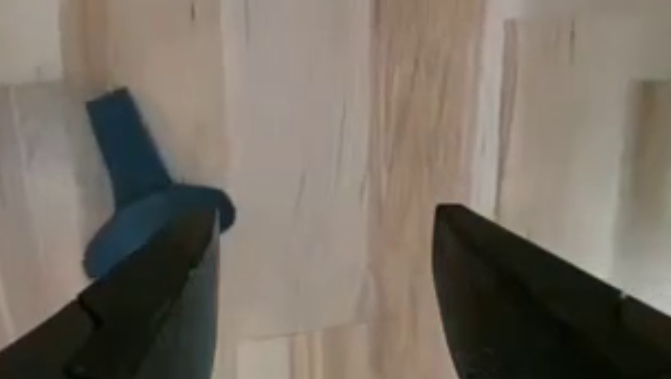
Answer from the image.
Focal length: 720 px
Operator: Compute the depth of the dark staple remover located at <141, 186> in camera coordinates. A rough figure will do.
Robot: 0.18 meters
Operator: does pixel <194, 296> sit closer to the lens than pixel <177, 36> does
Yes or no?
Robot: Yes
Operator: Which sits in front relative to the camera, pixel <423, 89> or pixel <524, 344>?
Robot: Pixel <524, 344>
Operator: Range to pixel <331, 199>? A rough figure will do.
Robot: 0.22 meters
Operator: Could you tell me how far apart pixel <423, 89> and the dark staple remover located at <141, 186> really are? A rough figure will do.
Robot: 0.09 meters
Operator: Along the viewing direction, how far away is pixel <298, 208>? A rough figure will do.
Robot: 0.22 meters
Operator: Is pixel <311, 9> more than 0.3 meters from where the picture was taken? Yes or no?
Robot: No
